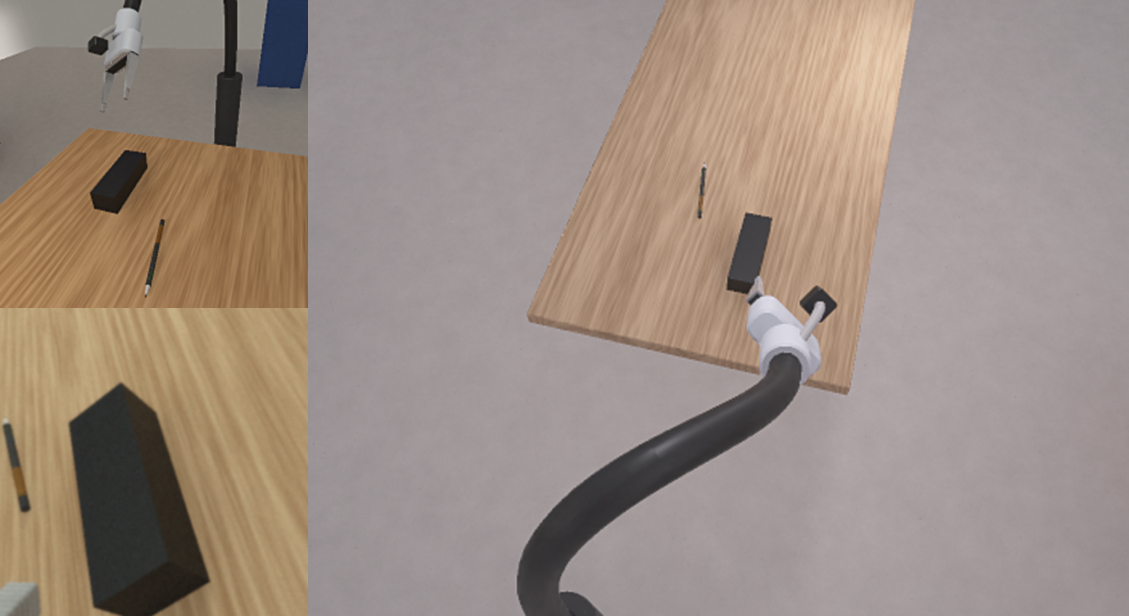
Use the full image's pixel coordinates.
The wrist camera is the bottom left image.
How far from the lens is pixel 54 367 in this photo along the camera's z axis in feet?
1.58

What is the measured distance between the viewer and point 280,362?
29.5cm

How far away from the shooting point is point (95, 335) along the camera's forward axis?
0.46 metres

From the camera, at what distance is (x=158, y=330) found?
399 mm
